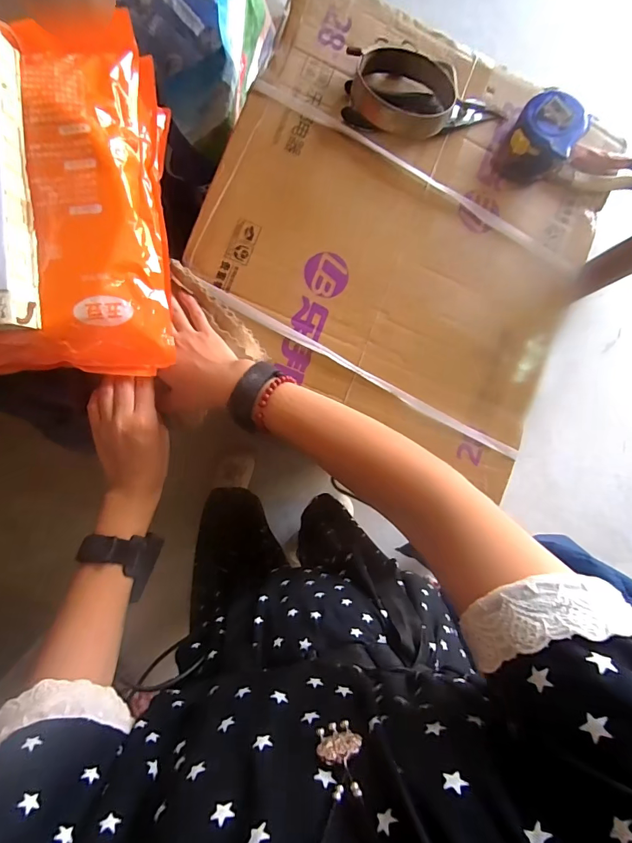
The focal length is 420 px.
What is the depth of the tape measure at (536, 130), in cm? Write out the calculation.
Opposite edges: (571, 96), (512, 183)
Real span ~ 12.2 cm
Span in pixels = sqrt((571 - 512)**2 + (183 - 96)**2) = 105 px
Distance = focal length * real span / span in pixels = 420 * 12.2 / 105 = 48.8 cm
